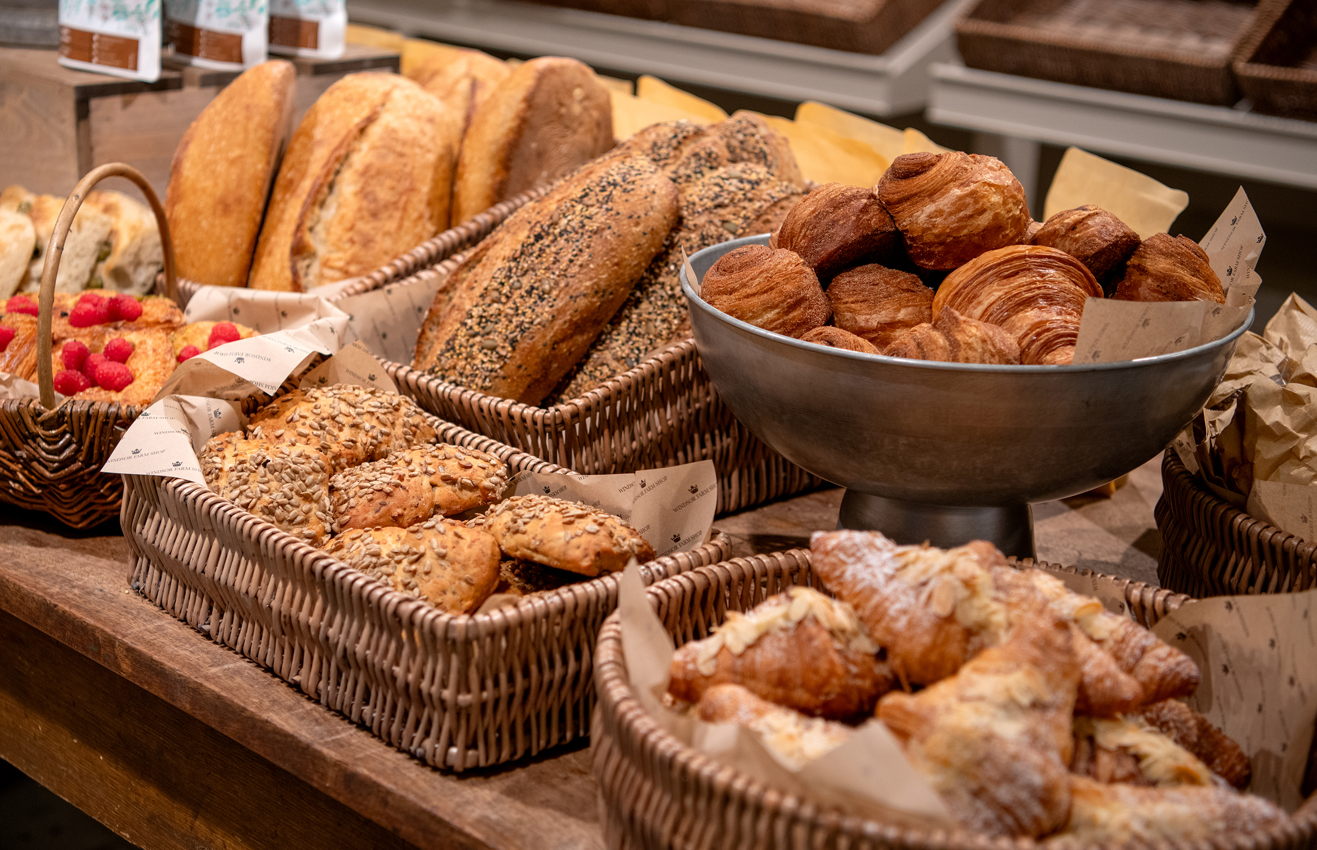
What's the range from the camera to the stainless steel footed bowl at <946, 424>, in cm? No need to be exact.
105 centimetres

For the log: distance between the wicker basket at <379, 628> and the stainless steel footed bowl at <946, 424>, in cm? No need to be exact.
38 centimetres

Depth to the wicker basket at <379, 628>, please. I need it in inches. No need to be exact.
42 inches

